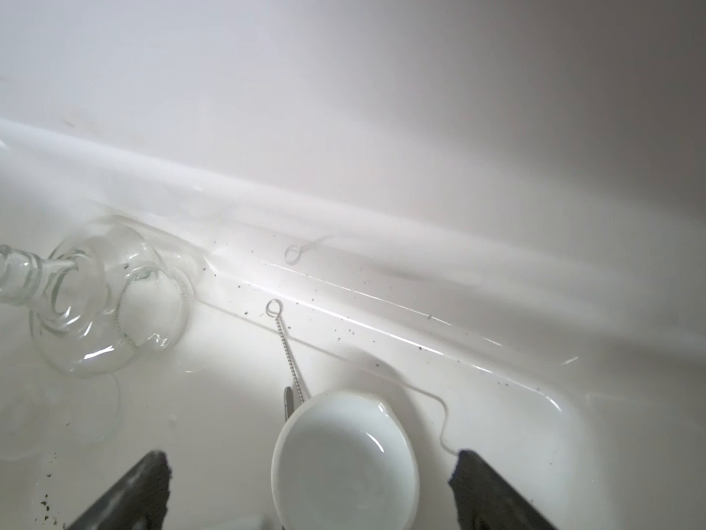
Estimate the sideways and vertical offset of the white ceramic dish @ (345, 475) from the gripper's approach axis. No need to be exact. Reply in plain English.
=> To line the gripper up with the white ceramic dish @ (345, 475) in its own frame, it should move 18 mm to the right and 66 mm down.
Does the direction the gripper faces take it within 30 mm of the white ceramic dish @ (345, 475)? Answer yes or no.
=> no
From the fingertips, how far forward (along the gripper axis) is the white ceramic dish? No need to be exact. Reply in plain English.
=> Counting only the direction the gripper points, the white ceramic dish is ahead of the jaw tips by 46 mm.
